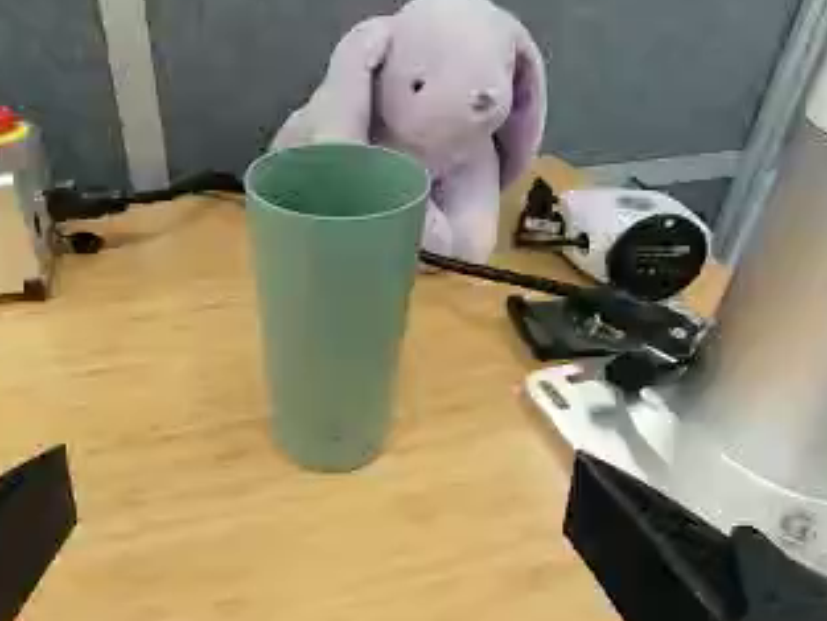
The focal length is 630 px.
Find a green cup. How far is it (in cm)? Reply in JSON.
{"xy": [336, 249], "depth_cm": 27.4}
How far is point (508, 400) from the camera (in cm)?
42.3
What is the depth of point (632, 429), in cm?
39.1
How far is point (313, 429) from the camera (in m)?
0.348
